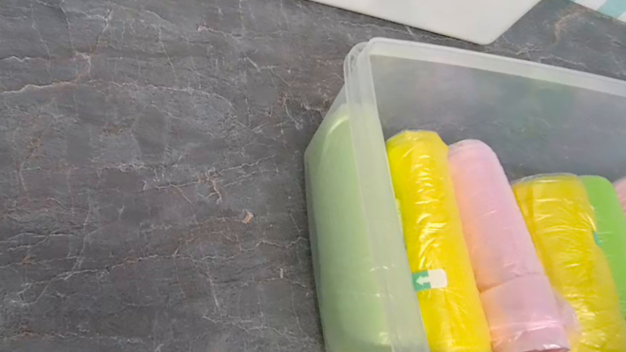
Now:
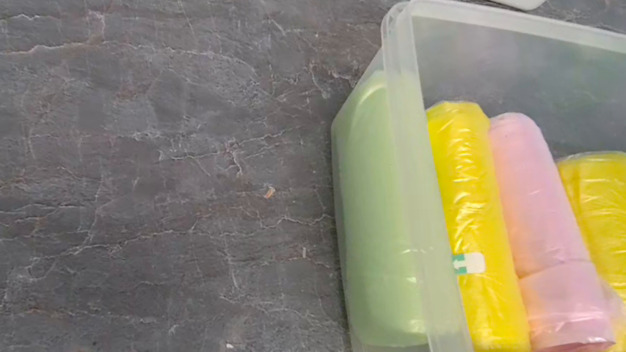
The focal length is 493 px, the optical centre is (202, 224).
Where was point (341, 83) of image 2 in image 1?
[313, 114]
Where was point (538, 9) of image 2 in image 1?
[493, 44]
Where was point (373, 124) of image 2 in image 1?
[340, 152]
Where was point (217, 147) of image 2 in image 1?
[198, 176]
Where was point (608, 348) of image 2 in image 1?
out of view
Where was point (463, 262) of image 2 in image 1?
[427, 278]
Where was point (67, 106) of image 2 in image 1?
[56, 141]
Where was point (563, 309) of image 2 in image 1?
[521, 319]
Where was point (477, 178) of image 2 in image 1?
[437, 200]
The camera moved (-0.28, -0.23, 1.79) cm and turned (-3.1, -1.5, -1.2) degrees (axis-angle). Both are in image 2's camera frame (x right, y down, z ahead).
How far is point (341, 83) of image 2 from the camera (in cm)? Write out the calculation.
Match in image 1: (313, 114)
Lens distortion: small, but non-square pixels can throw off triangulation
Estimated depth ~ 34.0 cm
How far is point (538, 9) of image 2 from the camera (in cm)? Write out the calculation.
Match in image 1: (493, 44)
Lens distortion: small, but non-square pixels can throw off triangulation
Estimated depth ~ 43.0 cm
